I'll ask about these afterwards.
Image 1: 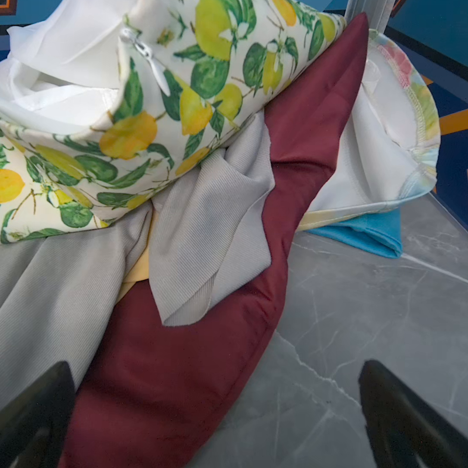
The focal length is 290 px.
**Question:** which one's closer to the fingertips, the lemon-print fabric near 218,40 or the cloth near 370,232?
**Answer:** the lemon-print fabric

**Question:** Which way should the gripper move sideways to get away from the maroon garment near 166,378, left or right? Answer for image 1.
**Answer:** right

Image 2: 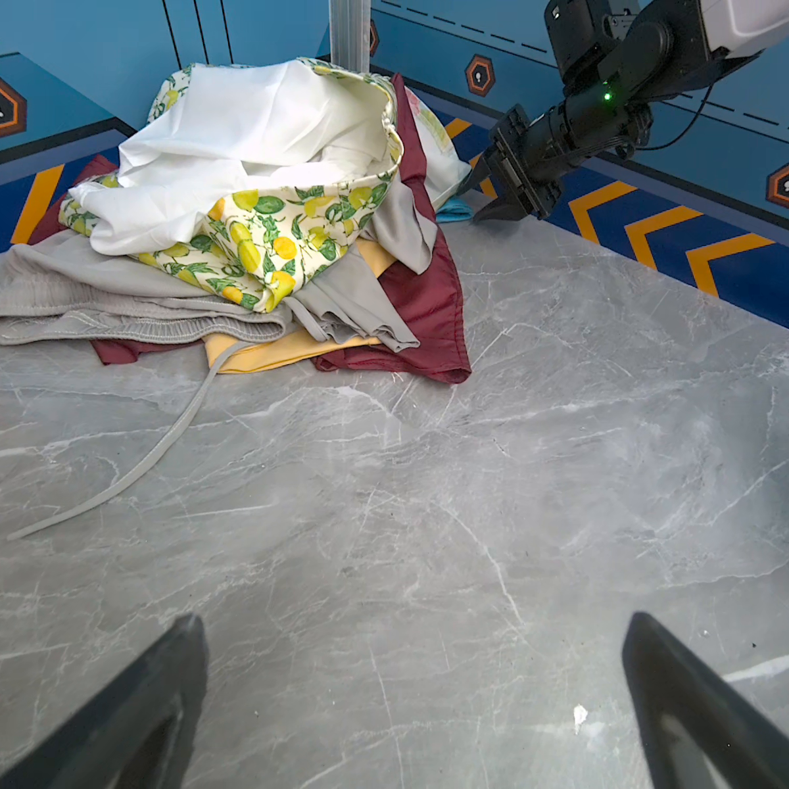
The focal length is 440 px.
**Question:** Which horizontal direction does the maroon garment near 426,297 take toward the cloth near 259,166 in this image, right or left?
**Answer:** left

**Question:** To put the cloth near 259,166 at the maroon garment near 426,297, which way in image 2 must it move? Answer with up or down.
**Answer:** down

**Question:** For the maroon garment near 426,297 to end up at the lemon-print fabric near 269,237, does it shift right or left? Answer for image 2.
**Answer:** left

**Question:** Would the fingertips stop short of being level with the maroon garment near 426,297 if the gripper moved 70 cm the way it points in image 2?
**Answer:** no

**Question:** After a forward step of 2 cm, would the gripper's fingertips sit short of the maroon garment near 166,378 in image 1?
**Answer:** yes

